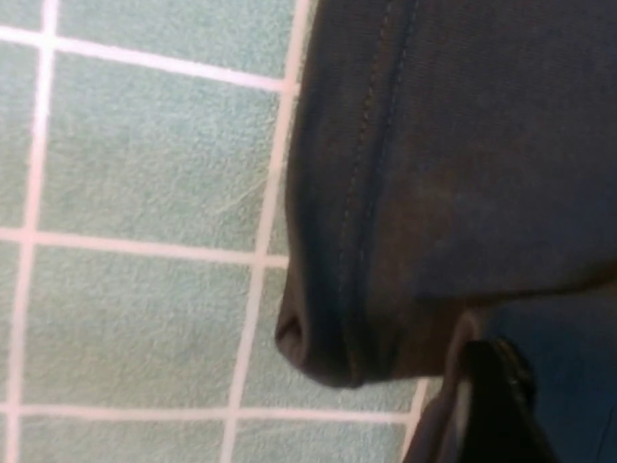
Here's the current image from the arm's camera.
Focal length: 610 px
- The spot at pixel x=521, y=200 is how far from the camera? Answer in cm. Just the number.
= 14.4
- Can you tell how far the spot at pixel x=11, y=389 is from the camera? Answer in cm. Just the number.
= 13.7
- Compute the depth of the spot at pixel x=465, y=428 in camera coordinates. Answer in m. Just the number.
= 0.085
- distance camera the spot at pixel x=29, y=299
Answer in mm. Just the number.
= 133
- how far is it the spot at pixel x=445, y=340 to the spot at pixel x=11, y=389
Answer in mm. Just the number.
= 99
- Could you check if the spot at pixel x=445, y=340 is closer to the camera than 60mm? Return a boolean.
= False
